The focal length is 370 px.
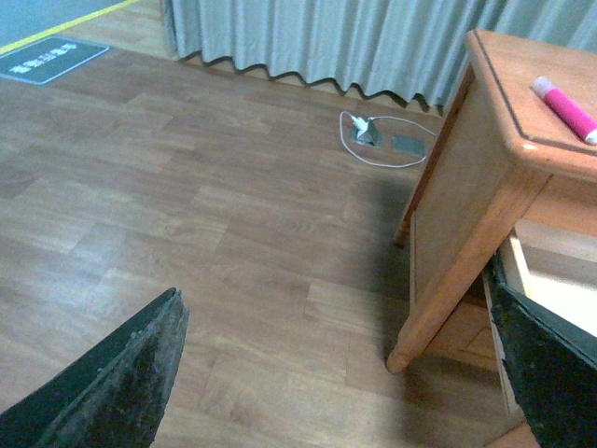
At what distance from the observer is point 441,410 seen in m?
0.67

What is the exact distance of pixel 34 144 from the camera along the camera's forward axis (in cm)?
110.5

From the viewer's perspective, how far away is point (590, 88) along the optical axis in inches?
19.15

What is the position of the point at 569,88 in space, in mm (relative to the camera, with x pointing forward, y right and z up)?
(474, 349, 181)

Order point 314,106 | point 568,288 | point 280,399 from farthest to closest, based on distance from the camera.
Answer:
point 314,106 > point 280,399 > point 568,288

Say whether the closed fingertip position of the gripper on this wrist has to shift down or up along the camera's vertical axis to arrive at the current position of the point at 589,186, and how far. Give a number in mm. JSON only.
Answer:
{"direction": "up", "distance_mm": 61}

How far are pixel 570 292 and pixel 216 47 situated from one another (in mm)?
1631

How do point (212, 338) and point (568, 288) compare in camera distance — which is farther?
point (212, 338)

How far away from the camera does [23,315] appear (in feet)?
2.33

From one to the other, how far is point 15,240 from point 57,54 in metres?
1.15

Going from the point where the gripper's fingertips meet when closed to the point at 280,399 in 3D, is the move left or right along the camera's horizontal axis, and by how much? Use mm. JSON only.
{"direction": "left", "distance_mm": 42}

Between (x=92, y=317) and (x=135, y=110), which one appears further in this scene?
(x=135, y=110)

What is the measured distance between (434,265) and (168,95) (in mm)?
1272

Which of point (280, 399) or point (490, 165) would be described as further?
point (280, 399)

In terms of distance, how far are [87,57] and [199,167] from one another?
0.97m

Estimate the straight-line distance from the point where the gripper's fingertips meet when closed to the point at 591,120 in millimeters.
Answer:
388

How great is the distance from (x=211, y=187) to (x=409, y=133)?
854 mm

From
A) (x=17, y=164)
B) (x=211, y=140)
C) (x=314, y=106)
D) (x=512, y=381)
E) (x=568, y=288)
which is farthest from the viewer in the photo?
(x=314, y=106)

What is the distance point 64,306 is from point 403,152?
1.15 m

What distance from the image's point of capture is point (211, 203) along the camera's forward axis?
102.0cm

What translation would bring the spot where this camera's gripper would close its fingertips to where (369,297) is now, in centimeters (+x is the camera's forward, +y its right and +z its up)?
(74.7, 15.3, -13.6)

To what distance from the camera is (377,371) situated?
714mm

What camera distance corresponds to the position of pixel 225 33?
160.3 cm

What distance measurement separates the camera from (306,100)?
5.225 feet

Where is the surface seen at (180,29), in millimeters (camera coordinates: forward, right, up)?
(1595, -508, 863)

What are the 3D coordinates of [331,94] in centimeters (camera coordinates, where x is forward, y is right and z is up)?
(166.9, 15.0, 60.4)

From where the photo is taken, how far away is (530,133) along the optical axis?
0.35 meters
